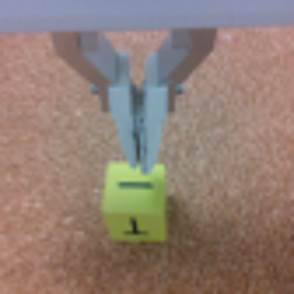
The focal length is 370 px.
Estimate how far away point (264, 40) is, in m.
0.346
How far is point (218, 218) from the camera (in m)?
0.233
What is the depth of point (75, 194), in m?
0.252
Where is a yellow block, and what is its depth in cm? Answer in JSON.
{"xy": [134, 204], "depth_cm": 20.4}
